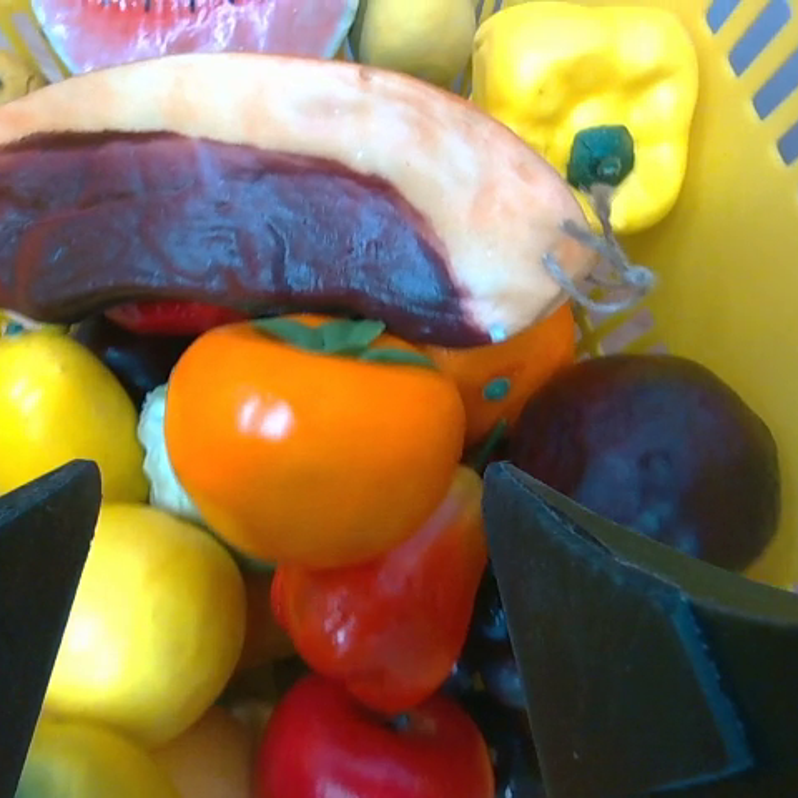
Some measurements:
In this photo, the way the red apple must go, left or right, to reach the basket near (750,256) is right.
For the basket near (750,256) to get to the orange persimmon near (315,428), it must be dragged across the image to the left.
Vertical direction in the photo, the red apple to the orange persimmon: up.
